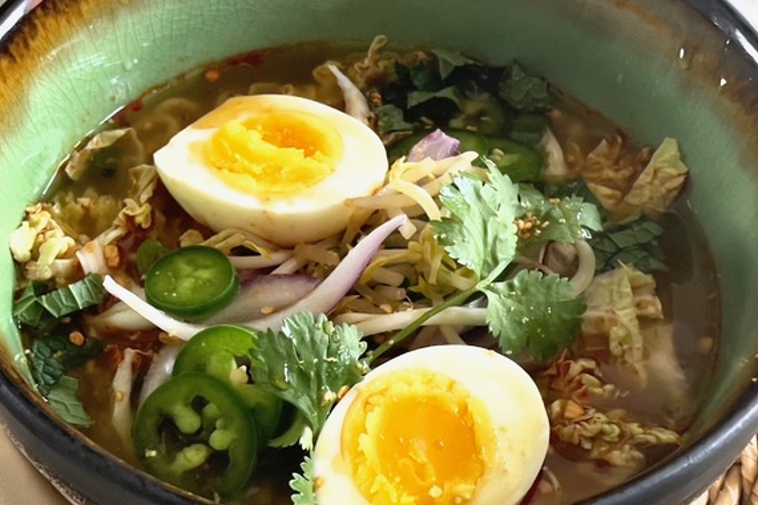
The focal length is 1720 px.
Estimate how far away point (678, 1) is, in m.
0.409
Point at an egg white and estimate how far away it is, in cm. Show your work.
Location: (502, 468)
Edges: (318, 497), (541, 402)
Size in the image = sqrt((541 - 318)^2 + (497 - 402)^2) = 242 px
Actual size: about 5.1 cm
Depth = focal length * actual size / size in the image = 1720 * 5.1 / 242 = 36.2 cm
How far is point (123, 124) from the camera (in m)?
0.451
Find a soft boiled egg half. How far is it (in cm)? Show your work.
Location: (271, 166)
Edges: (157, 169), (386, 166)
Size in the image = sqrt((386 - 157)^2 + (169 - 166)^2) = 229 px
Actual size: about 5.5 cm
Depth = focal length * actual size / size in the image = 1720 * 5.5 / 229 = 41.3 cm
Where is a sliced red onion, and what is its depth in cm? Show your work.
Location: (275, 320)
Edges: (145, 318), (403, 225)
Size in the image = sqrt((403 - 145)^2 + (318 - 225)^2) = 274 px
Actual size: about 6.3 cm
Depth = focal length * actual size / size in the image = 1720 * 6.3 / 274 = 39.5 cm
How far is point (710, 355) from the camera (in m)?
0.393
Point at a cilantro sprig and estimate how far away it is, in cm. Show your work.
Location: (496, 249)
Edges: (486, 161), (539, 358)
Size in the image = sqrt((539 - 486)^2 + (358 - 161)^2) = 204 px
Actual size: about 4.6 cm
Depth = focal length * actual size / size in the image = 1720 * 4.6 / 204 = 38.8 cm
